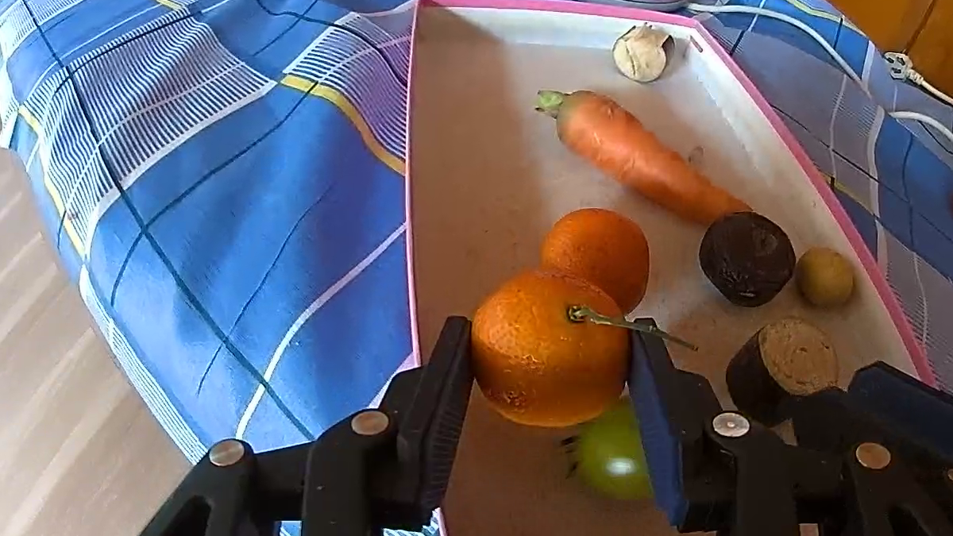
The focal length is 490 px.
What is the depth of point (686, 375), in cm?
9.2
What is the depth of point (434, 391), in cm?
8.8
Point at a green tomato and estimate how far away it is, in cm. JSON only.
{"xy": [607, 449], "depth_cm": 11.8}
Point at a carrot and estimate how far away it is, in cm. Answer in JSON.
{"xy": [594, 126], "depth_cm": 20.8}
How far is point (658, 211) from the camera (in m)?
0.215
